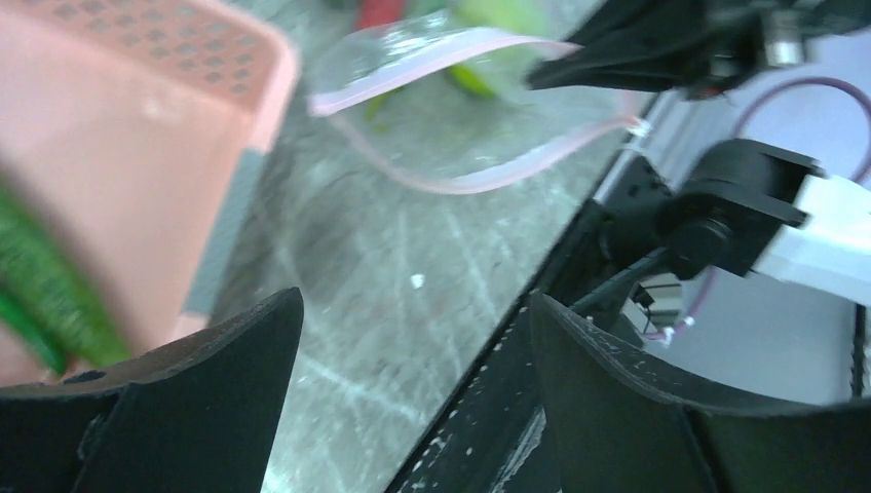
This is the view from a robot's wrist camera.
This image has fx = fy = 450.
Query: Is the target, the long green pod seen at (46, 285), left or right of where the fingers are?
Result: left
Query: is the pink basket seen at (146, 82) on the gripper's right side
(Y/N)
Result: N
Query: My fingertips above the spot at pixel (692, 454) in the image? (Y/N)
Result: Y
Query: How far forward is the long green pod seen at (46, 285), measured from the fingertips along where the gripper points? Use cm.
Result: 3.6 cm
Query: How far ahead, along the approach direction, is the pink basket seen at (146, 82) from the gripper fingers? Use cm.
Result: 16.2 cm
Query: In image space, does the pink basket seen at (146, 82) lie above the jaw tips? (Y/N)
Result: Y
